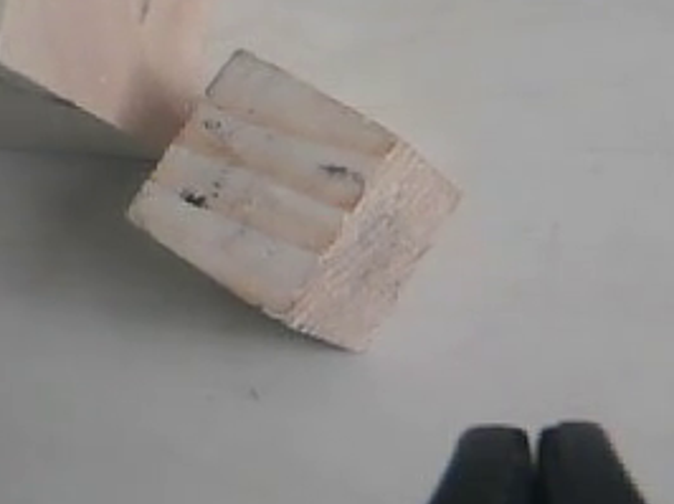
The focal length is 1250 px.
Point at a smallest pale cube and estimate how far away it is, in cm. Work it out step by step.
Location: (282, 193)
Endpoints: (185, 128), (406, 275)
Size in pixels = √((406 − 185)² + (275 − 128)²) = 265 px
True size ≈ 6.6 cm
Distance = focal length × true size / size in pixels = 1250 × 6.6 / 265 = 31.1 cm
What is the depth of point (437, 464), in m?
0.310
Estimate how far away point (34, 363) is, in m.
0.348
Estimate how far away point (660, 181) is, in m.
0.315
